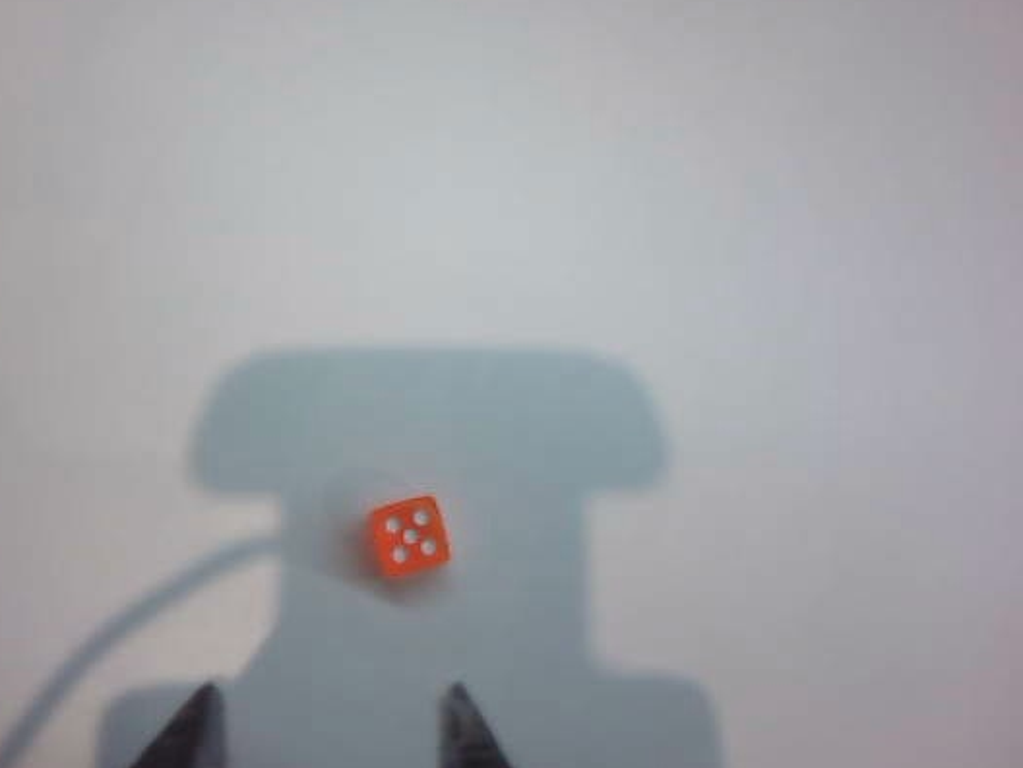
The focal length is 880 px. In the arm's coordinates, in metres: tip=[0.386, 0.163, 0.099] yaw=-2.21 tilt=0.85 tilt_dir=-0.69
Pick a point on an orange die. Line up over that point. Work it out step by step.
Orange die: at (409, 540)
Spot straight below the gripper: (346, 656)
Error right in the picture: about 0.011 m
Error up in the picture: about 0.019 m
Picture right, in the arm's axes = (cos(yaw), sin(yaw)) = (cos(-2.21), sin(-2.21)) = (-0.597, -0.803)
Picture up, in the arm's axes = (-sin(yaw), cos(yaw)) = (0.803, -0.597)
Move = error right * picture right + error up * picture up = 0.011 * (-0.597, -0.803) + 0.019 * (0.803, -0.597) = (0.009, -0.020) m
Target = tip + move = (0.386, 0.163) + (0.009, -0.020) = (0.395, 0.143) m
Length of the move = sqrt(0.009^2 + (-0.020)^2) = 0.022 m
Lined up before moving (within 0.02 m)? 0.022 >= 0.02, so no
